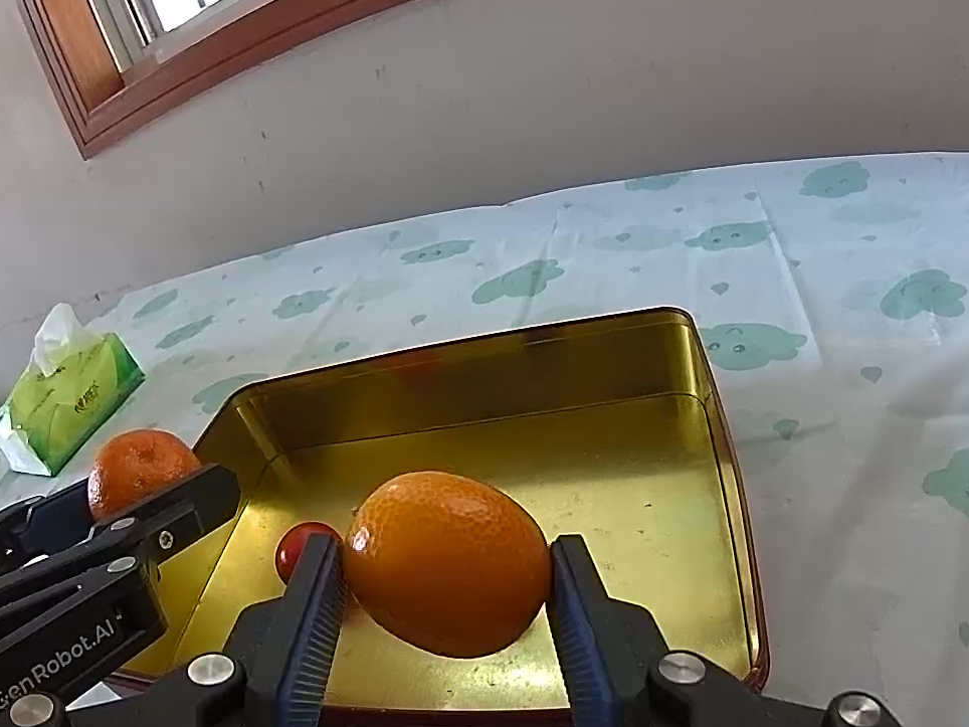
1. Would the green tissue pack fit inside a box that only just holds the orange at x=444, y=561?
No
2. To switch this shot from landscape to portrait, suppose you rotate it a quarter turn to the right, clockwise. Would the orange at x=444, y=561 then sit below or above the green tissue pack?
Below
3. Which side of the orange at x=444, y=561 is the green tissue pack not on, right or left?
Right
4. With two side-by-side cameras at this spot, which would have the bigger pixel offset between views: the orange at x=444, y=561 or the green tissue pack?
The orange
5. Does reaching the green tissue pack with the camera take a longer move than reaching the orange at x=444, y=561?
Yes
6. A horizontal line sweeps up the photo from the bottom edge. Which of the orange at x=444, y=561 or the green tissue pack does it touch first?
The orange
